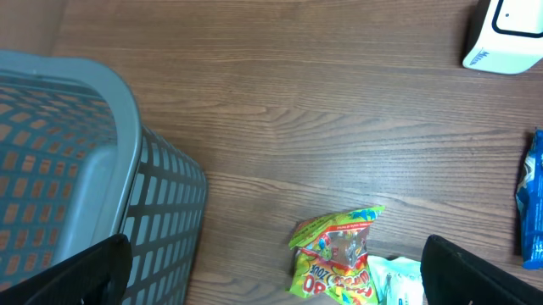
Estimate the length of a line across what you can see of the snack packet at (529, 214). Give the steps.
True size ≈ 16.7 cm
Opposite edges: (529, 149), (529, 268)
Size in the image = 268 − 149 = 119 px
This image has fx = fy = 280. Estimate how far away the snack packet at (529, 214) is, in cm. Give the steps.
Distance from the camera = focal length × true size / size in the image = 280 × 16.7 / 119 = 39.3 cm
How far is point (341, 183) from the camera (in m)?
0.440
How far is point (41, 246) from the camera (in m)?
0.421
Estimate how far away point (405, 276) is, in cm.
36.8
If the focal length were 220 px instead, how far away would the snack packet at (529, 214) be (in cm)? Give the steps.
Distance from the camera = focal length × true size / size in the image = 220 × 16.7 / 119 = 30.9 cm
